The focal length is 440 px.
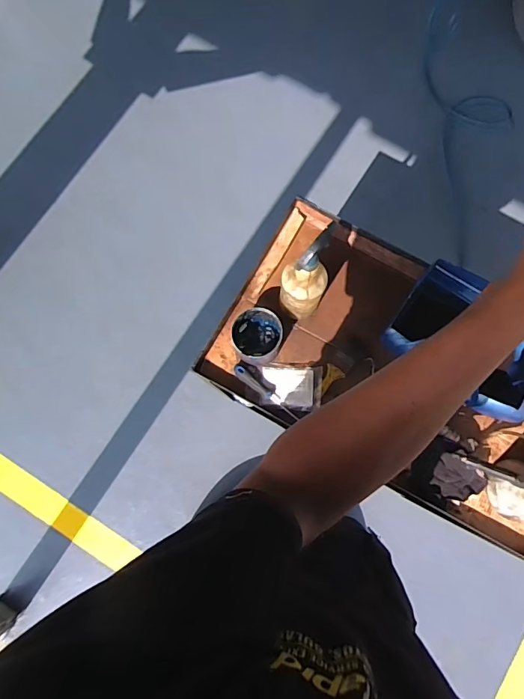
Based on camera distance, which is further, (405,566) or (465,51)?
(465,51)

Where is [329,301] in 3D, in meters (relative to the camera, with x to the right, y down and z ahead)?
(0.150, -0.105, 0.966)

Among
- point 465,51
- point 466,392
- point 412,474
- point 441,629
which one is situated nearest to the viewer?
point 466,392

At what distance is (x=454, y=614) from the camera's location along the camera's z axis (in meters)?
1.539

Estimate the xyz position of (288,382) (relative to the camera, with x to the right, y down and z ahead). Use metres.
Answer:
(0.056, 0.069, 0.918)

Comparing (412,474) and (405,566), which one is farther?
(405,566)

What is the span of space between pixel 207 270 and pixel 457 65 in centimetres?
143.7

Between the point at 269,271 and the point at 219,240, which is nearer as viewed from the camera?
the point at 269,271

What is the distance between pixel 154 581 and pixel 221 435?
4.610ft

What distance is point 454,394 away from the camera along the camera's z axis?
1.040 feet

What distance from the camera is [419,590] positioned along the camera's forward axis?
5.058 ft

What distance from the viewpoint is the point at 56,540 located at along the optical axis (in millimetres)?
1527

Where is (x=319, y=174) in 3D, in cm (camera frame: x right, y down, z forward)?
(25.3, -77.1, 192.5)

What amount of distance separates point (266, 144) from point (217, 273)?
2.250ft

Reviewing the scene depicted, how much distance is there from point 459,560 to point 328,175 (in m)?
1.618

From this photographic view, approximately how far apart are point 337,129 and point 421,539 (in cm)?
176.2

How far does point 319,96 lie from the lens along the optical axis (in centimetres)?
203.9

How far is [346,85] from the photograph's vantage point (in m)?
2.028

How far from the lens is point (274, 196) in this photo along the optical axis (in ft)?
7.116

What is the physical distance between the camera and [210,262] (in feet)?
6.919

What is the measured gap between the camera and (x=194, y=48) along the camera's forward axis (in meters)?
2.085

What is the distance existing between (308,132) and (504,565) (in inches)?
80.53

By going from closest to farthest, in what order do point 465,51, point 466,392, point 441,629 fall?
point 466,392
point 441,629
point 465,51
